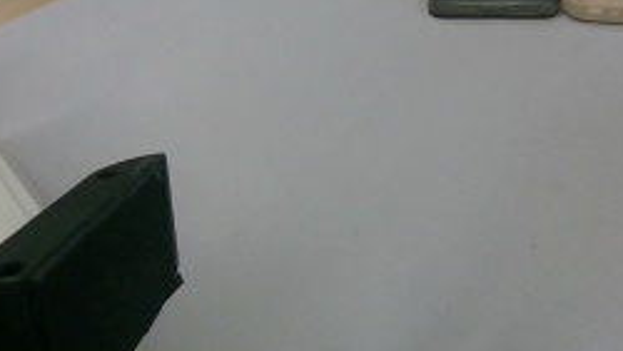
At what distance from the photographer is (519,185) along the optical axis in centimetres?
22.9

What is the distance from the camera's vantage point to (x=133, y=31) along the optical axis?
13.90 inches

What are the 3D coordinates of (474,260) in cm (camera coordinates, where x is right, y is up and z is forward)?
(6.4, -3.3, 20.8)

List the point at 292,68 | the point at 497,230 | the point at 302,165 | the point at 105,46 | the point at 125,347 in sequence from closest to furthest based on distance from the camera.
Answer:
the point at 125,347
the point at 497,230
the point at 302,165
the point at 292,68
the point at 105,46

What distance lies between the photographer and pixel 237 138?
27.3 centimetres

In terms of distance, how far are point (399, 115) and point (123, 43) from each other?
0.608 ft

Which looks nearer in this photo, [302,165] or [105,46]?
[302,165]

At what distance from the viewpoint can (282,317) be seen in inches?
8.07

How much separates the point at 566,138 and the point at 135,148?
210mm

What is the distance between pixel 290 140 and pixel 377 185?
52mm

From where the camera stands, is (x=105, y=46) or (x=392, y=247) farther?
(x=105, y=46)

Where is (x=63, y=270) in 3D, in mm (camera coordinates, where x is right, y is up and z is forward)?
(-29, -11, 67)

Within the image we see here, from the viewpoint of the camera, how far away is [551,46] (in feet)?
0.944

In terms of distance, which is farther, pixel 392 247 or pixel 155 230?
pixel 392 247

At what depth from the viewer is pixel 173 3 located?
370mm

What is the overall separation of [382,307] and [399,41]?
168 mm

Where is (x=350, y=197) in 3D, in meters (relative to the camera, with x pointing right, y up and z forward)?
(0.017, -0.010, 0.237)

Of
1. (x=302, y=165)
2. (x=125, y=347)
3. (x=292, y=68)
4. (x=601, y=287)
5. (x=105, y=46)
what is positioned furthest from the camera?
(x=105, y=46)

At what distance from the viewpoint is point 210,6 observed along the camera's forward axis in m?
0.362

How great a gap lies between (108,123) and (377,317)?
179 millimetres

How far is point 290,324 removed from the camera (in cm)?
20.3

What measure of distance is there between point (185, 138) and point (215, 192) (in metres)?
0.043

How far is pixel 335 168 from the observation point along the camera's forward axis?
0.250 m
